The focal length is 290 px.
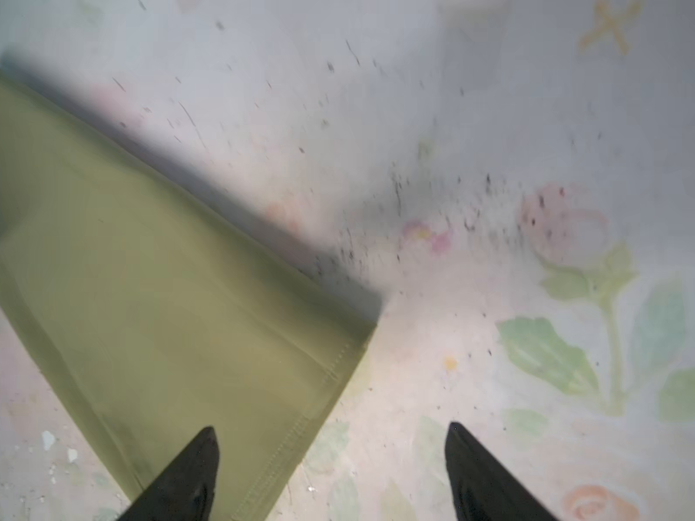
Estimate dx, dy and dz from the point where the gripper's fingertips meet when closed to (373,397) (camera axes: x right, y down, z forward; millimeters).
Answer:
(23, 26, 90)

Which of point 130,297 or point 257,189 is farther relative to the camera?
point 130,297

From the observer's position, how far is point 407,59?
176 millimetres

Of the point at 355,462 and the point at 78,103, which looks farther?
the point at 78,103

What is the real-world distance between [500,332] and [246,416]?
0.172 metres

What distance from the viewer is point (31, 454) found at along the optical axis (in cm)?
26.7

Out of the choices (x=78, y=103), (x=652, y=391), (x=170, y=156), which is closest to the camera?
(x=652, y=391)

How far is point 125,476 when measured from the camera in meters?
0.230

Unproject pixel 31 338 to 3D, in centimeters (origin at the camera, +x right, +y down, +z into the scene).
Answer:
(-29.4, 6.8, 25.0)

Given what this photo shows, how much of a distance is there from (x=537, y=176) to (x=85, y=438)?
39.7 cm

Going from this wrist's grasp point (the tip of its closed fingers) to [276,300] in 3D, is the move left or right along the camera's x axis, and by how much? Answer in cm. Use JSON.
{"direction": "left", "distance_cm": 4.0}

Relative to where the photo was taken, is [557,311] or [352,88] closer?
[557,311]

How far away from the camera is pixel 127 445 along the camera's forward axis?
0.230m

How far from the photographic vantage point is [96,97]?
0.772 feet

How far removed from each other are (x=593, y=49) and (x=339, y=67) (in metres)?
0.128

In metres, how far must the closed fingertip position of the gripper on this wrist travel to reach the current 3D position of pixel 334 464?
0.120

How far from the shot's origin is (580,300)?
157 mm

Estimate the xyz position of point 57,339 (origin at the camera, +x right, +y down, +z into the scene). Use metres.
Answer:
(-0.263, 0.067, 0.245)

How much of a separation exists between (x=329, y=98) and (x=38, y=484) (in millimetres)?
435

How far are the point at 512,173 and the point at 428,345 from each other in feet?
0.323

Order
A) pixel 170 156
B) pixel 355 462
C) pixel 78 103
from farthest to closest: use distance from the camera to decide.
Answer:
pixel 78 103 → pixel 170 156 → pixel 355 462

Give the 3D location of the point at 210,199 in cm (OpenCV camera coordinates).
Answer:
(-10.0, -4.1, 20.9)

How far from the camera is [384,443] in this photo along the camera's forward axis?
0.591 ft

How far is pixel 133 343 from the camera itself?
0.222 meters

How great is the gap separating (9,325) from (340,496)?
0.356 m

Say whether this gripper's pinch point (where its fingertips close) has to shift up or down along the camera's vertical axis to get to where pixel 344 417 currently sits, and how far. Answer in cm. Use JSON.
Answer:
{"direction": "down", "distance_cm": 4.1}

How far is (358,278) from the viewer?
0.183 meters
